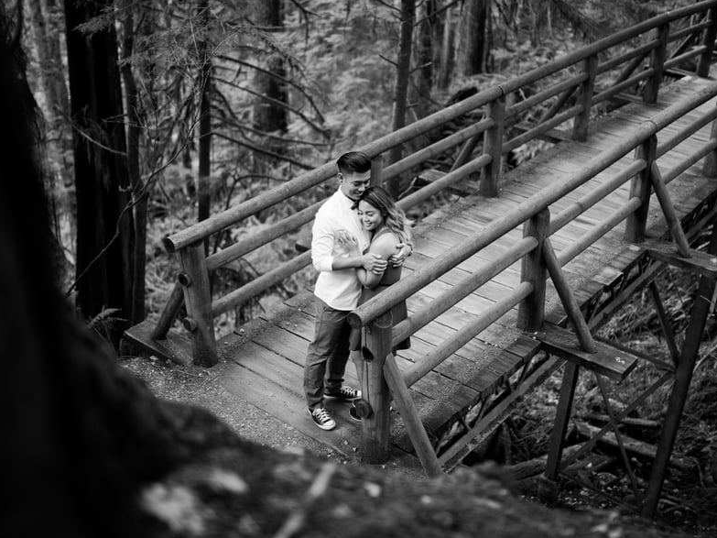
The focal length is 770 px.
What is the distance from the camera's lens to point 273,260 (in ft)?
43.5

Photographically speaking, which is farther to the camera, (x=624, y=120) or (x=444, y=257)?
(x=624, y=120)

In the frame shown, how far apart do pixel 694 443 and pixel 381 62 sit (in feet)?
26.9

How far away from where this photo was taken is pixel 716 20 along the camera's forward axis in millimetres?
11429

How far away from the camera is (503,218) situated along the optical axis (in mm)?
5515

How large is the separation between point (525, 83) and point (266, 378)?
175 inches

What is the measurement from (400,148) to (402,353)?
186 inches

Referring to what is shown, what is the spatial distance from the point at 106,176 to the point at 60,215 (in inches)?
314

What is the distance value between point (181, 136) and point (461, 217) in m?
3.58

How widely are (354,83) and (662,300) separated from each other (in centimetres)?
640

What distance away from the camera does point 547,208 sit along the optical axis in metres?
5.76

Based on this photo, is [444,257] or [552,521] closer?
[552,521]

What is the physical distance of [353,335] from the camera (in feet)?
15.4

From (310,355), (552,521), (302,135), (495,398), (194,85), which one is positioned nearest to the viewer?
(552,521)

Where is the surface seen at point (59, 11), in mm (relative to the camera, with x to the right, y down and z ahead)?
(-5319, -4571, 13550)

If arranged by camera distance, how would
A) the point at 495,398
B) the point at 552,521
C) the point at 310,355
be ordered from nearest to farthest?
the point at 552,521 < the point at 310,355 < the point at 495,398

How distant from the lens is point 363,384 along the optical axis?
4.83 metres

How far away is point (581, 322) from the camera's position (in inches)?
237

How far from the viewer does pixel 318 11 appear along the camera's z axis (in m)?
14.8

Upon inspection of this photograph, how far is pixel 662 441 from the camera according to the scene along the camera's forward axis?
26.8 feet

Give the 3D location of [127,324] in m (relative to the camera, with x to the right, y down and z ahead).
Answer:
(-3.19, 0.77, 10.62)

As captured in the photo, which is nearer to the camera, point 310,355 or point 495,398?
point 310,355

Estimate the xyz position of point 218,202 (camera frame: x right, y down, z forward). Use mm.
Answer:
(-2650, -1265, 14484)
